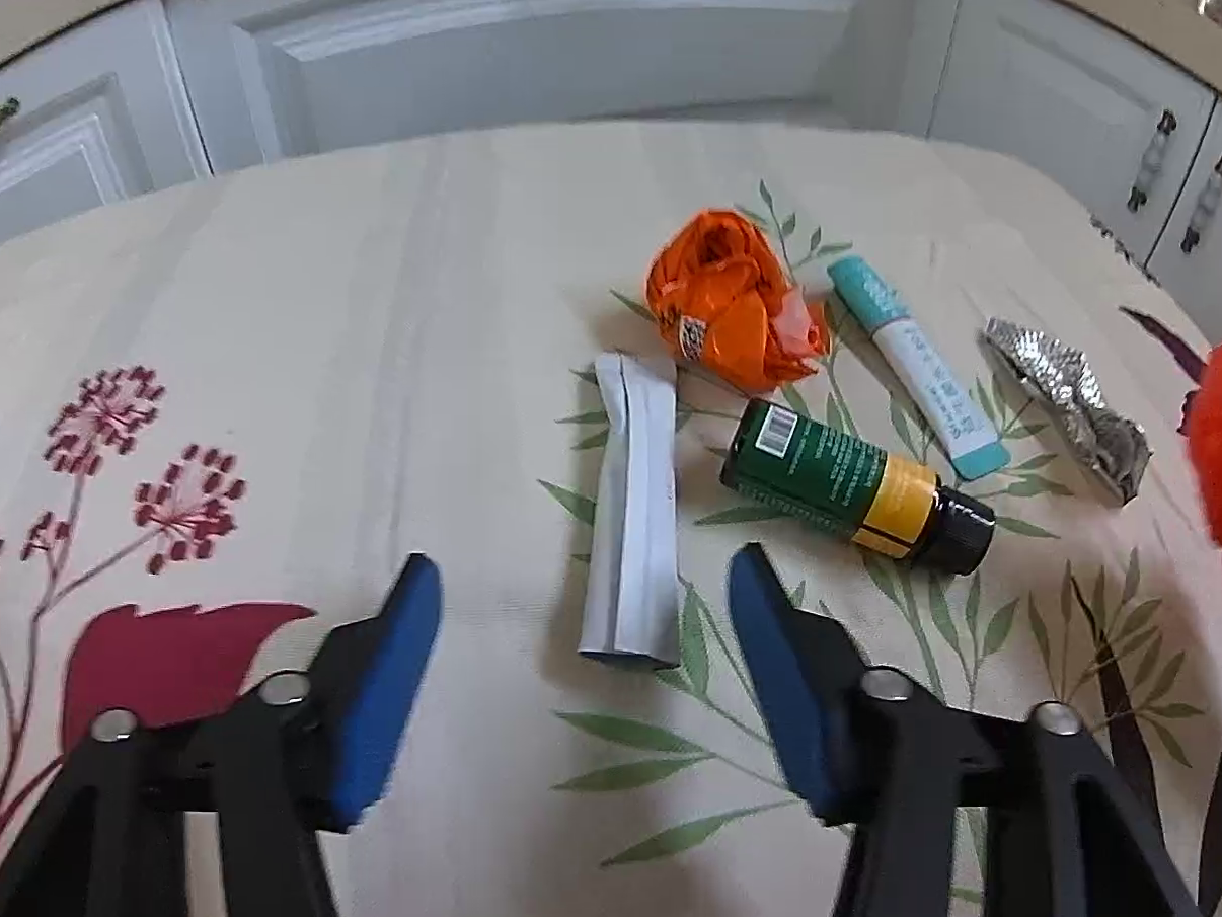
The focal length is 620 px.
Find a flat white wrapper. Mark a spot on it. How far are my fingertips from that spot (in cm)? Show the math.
Where the fingertips would meet: pixel (582, 573), depth ~ 13.1 cm
Flat white wrapper: pixel (631, 502), depth ~ 13.7 cm
Ahead = object depth - fingertip depth = 13.7 - 13.1 = 0.6 cm
Right of the fingertips ~ 1.1 cm
Down from the fingertips ~ -1.5 cm
Straight-line distance = sqrt(ahead**2 + right**2 + down**2) = sqrt(0.6**2 + 1.1**2 + (-1.5)**2) = 2.0 cm
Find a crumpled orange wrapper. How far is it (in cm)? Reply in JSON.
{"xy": [728, 309], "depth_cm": 16.4}
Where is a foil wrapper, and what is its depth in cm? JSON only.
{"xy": [1072, 410], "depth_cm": 15.8}
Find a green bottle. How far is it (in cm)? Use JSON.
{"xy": [829, 466], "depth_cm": 13.3}
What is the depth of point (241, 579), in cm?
13.7
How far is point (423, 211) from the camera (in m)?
0.249
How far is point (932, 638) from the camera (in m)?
0.125
